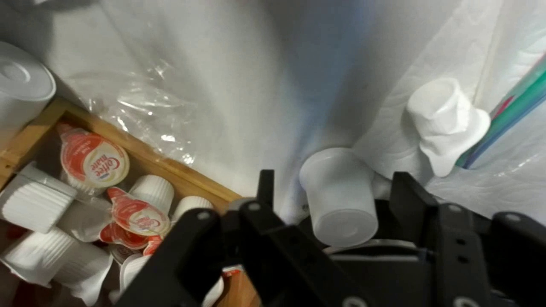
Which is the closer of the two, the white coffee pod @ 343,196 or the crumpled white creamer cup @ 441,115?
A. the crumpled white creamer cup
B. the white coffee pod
A
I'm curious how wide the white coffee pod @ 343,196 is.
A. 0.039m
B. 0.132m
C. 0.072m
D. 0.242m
A
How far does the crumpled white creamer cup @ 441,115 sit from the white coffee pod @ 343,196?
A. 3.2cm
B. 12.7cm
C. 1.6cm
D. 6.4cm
D
